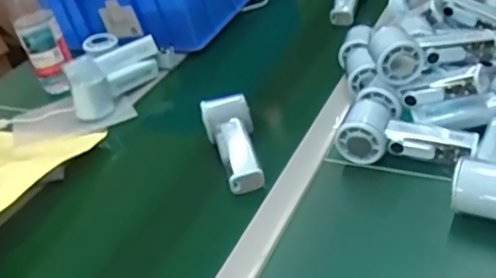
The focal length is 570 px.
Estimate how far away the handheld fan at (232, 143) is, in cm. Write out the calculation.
Endpoints: (221, 97), (246, 193)
Real size ≈ 12.1 cm
Size in pixels = sqrt((246 - 221)^2 + (193 - 97)^2) = 99 px
Distance = focal length * real size / size in pixels = 570 * 12.1 / 99 = 69.7 cm
